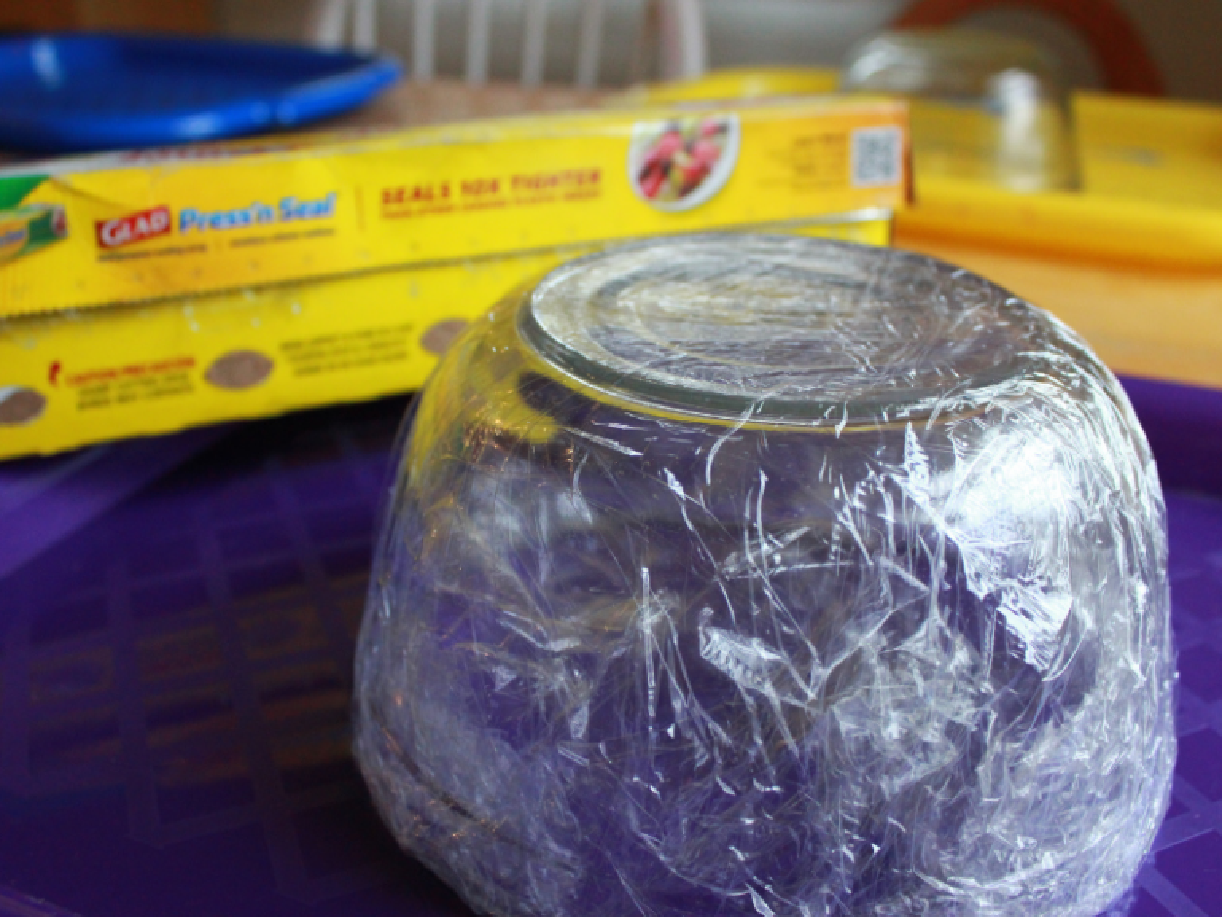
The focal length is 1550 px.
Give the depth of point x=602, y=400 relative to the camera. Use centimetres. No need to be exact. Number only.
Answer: 45
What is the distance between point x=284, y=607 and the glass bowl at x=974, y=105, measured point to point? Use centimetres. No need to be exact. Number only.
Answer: 55
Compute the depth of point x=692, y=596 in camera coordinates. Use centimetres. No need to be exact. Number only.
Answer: 44
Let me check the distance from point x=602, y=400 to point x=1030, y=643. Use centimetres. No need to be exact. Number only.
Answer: 14
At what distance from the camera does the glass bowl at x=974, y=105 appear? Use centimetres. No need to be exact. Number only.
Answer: 91
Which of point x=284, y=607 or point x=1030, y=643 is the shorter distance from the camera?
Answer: point x=1030, y=643
